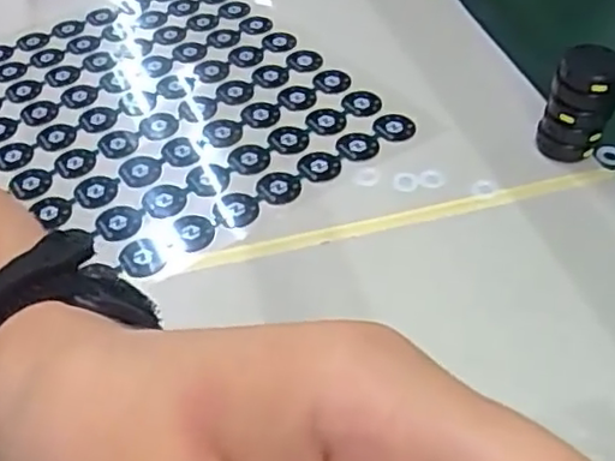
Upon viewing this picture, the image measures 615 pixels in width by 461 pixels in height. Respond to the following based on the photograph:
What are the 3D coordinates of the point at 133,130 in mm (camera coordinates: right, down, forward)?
(-108, -62, 436)

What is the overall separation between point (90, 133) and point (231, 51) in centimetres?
11.6

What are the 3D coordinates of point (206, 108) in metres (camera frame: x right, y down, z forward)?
(-0.064, -0.077, 0.446)

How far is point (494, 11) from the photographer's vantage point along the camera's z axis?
0.56 m

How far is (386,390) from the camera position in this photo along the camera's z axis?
101 millimetres

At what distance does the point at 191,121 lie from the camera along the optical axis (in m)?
0.44

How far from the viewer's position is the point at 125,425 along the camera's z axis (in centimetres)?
11.1

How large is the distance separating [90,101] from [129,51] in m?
0.06

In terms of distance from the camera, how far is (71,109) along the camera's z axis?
1.465 feet

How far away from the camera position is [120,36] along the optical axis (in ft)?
1.68

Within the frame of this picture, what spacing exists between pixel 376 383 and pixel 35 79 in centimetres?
43.6

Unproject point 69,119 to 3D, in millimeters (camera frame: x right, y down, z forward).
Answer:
(-151, -70, 441)

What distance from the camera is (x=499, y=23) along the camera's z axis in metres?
0.55

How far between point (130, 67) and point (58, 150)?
89mm

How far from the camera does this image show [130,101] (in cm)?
45.2

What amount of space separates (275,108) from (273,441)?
354mm

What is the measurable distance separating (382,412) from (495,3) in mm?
516

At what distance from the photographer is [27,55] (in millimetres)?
493
